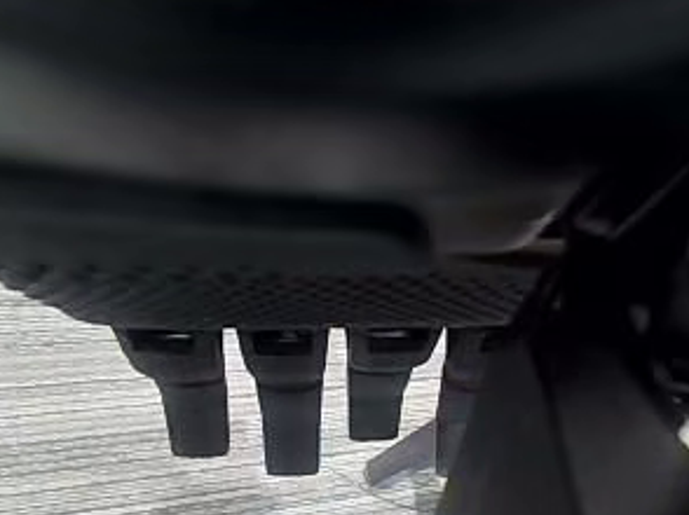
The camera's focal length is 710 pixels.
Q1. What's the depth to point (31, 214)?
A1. 6.5 centimetres

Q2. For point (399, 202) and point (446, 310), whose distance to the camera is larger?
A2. point (446, 310)

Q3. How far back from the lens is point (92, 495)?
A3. 51.0 centimetres

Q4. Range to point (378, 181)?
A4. 5.8 centimetres

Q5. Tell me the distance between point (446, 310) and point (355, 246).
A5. 2.2 centimetres

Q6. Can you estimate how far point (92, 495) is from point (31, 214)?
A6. 50.6 centimetres

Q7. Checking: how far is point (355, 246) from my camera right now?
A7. 6.6 centimetres

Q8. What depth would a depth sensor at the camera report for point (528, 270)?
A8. 7.1 centimetres

